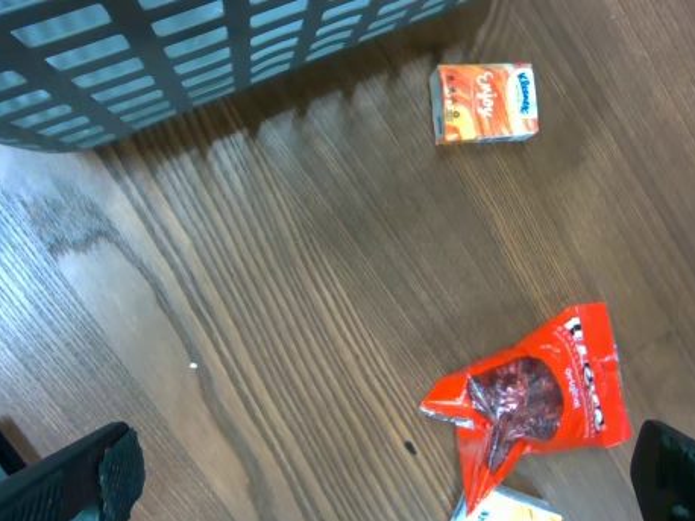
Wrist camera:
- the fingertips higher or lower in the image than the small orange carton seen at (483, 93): Lower
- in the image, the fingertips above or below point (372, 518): Above
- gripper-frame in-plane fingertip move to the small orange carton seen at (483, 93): Right by 3 inches, up by 1 inch
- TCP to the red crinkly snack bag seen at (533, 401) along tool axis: 8 inches
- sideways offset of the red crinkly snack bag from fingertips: Right by 4 inches
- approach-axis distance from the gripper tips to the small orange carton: 12 inches
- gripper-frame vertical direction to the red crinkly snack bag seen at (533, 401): Down
